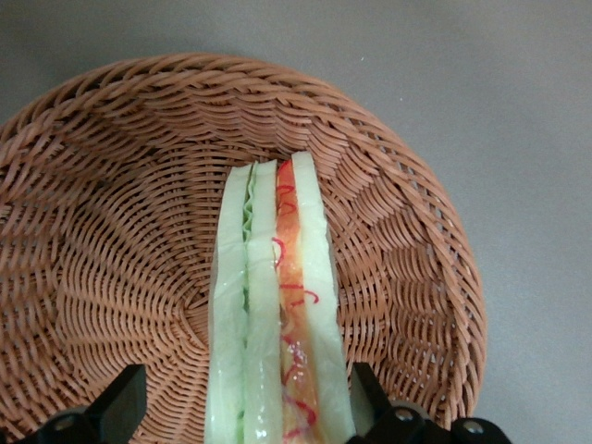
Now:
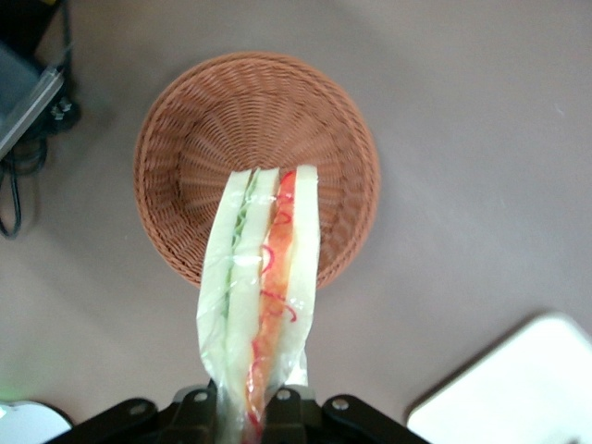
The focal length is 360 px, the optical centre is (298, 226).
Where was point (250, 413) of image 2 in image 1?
moved
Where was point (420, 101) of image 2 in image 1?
[551, 204]
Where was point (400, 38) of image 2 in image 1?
[536, 80]
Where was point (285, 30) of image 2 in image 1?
[310, 26]
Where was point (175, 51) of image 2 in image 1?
[75, 30]
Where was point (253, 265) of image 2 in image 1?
moved
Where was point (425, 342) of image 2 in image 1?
out of view
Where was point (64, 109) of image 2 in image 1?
out of view
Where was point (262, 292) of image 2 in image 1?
moved
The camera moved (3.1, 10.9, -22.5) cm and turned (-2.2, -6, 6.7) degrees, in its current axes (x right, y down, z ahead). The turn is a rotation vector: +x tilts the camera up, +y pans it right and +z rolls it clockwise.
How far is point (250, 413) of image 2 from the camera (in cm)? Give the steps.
In image 1: it moved, so can't triangulate
Depth ~ 11.2 cm
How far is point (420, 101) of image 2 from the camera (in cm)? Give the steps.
In image 1: (551, 204)
Lens distortion: small
With the camera's turn undone = (551, 204) rotated by (2.2, 6, -6.7) degrees = (608, 153)
Shift in x = 608 - 420 = 188 px
Pixels from centre = 608 - 298 = 310 px
Depth = (focal length * move right - pixels from centre * move ahead) / shift = (360 * 3.1 - 310 * (-22.5)) / 188 = (1116 - (-6975)) / 188 = 8091 / 188 = 43.0 cm
